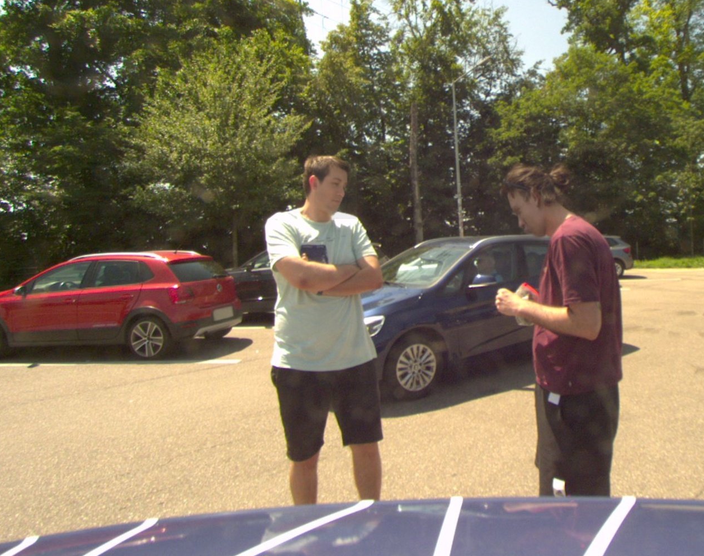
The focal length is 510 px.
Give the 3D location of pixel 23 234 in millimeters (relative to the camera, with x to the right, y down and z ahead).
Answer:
(-11449, -1687, 21471)

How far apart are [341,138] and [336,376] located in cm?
2393

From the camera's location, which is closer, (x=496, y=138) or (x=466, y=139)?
(x=496, y=138)

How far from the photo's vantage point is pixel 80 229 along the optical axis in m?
22.3

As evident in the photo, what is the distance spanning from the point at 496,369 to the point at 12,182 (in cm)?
2510

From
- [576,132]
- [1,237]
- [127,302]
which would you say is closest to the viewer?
[127,302]

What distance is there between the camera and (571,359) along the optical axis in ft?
5.01

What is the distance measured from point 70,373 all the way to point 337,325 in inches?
270

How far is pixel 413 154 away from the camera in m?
25.1

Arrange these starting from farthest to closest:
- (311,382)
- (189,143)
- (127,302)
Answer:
(189,143)
(127,302)
(311,382)

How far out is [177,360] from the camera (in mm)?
8270

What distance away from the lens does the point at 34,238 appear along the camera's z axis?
2248cm

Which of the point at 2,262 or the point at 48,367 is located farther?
the point at 2,262

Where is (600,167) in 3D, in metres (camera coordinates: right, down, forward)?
(14.28, -6.23, 26.40)

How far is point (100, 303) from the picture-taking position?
7.81 metres

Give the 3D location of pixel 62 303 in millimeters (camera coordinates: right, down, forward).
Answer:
(-3768, 315, 8022)

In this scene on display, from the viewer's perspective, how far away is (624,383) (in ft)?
5.52

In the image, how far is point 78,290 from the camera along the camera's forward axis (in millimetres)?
8019

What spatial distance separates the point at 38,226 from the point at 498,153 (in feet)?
65.1

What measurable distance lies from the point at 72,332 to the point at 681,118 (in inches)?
1199

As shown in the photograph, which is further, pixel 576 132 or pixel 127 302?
pixel 576 132

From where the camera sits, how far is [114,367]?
26.6ft

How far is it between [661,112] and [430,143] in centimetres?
1451
